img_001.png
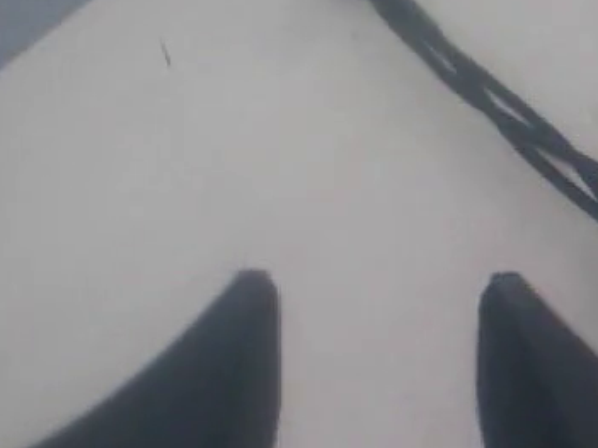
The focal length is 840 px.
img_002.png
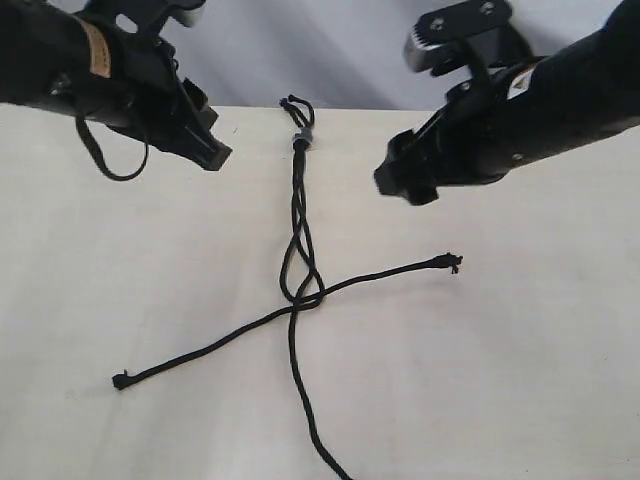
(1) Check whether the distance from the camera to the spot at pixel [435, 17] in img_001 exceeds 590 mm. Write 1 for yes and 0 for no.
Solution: 0
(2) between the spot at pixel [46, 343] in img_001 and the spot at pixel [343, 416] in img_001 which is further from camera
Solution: the spot at pixel [46, 343] in img_001
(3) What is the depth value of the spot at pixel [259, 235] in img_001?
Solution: 433 mm
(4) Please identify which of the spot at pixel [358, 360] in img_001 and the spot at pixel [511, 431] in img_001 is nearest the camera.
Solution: the spot at pixel [511, 431] in img_001
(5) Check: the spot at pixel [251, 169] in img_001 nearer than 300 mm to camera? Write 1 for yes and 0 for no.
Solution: 0
